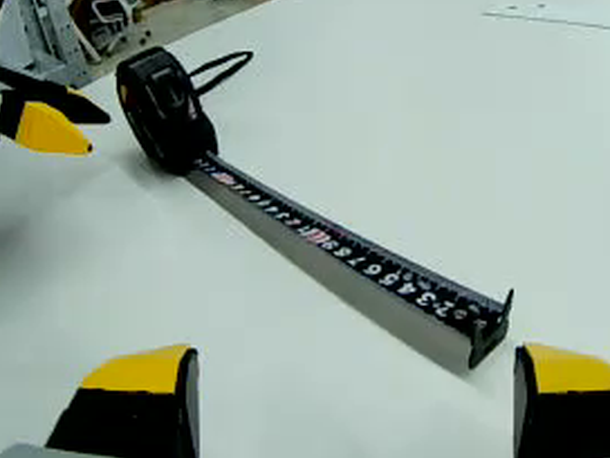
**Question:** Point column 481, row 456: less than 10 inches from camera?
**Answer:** Yes.

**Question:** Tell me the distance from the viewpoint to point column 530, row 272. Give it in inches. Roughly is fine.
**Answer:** 7

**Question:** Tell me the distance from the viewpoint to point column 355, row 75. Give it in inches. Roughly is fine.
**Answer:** 16

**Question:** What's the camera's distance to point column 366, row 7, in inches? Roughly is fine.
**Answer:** 23

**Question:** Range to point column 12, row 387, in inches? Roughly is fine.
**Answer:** 8

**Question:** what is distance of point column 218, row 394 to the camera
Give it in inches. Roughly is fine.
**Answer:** 7

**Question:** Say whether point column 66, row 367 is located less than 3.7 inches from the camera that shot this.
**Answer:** No.

